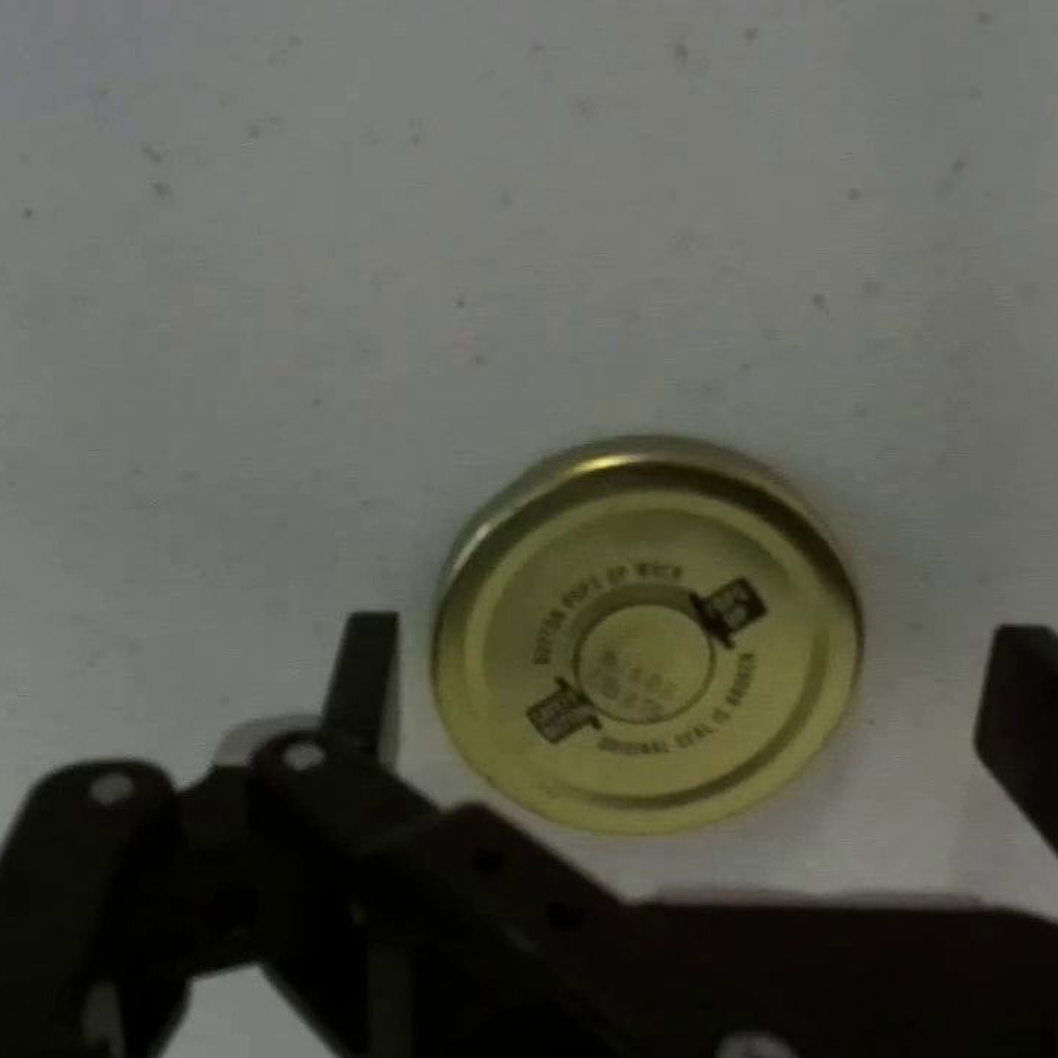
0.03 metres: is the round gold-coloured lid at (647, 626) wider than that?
Yep
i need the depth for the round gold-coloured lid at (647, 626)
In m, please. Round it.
0.16
